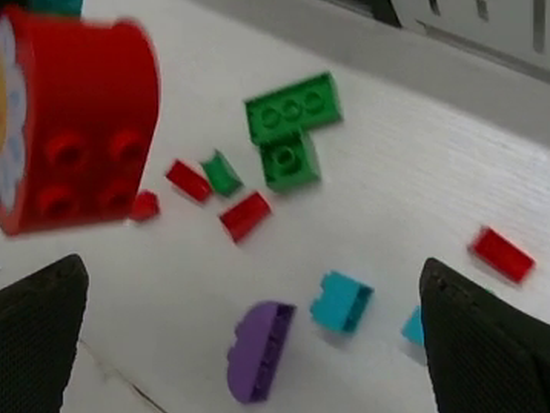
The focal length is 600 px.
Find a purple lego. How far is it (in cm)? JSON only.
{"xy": [261, 332], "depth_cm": 35.7}
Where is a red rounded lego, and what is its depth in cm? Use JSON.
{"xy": [72, 86], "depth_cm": 14.0}
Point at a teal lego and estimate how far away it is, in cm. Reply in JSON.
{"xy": [335, 310], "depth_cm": 34.3}
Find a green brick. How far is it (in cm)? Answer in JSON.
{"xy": [301, 106], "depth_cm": 40.7}
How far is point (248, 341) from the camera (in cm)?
35.9
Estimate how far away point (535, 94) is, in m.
0.356
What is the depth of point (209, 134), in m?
0.439
